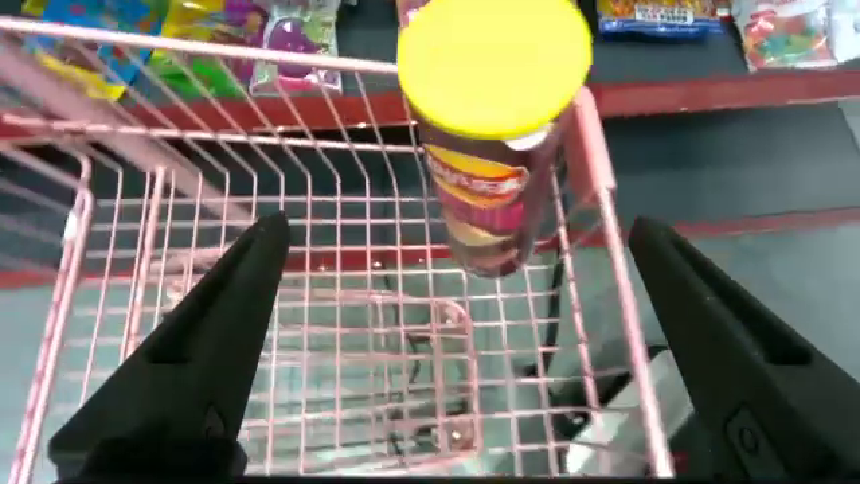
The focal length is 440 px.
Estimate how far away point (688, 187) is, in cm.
98.3
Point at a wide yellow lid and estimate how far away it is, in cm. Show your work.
Pixel: (493, 54)
Edges: (398, 69), (587, 69)
Apparent size = 587 - 398 = 189 px
Physical size ~ 7.2 cm
Depth = focal length * physical size / apparent size = 440 * 7.2 / 189 = 16.8 cm
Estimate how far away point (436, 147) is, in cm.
18.4
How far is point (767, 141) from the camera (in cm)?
104.2
